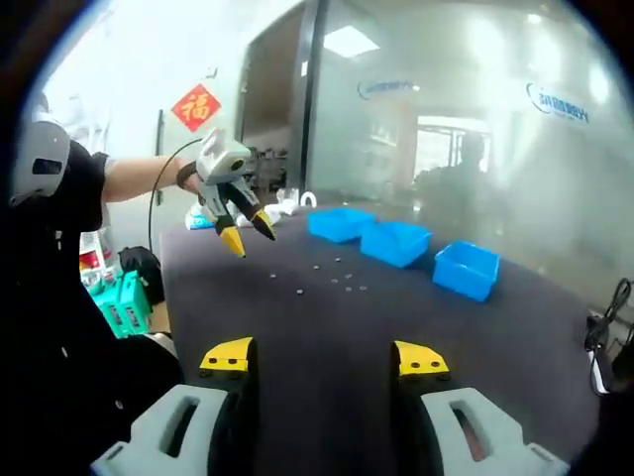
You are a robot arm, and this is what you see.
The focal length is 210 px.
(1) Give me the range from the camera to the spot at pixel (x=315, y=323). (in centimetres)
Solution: Approximately 23.6 cm.
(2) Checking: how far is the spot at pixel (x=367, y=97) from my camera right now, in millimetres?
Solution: Depth: 660 mm.
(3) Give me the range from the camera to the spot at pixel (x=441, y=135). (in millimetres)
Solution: Its depth is about 523 mm.
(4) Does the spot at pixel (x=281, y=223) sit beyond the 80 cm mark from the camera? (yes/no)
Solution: no
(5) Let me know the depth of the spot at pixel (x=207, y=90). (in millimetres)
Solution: Its depth is about 1154 mm.
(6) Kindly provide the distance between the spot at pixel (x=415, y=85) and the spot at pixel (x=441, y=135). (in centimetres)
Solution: Close to 20.7 cm.
